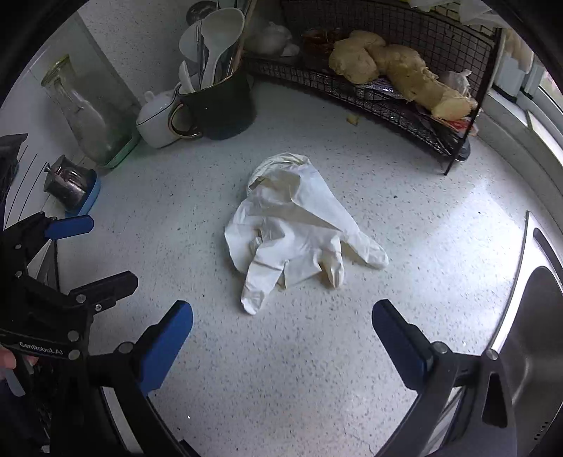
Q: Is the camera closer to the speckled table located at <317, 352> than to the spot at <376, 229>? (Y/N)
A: Y
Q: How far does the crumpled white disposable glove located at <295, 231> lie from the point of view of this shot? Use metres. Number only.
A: 0.179
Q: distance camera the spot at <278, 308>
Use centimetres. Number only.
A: 17.0
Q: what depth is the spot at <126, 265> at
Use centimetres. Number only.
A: 21.3
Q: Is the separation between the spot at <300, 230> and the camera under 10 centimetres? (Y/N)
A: N
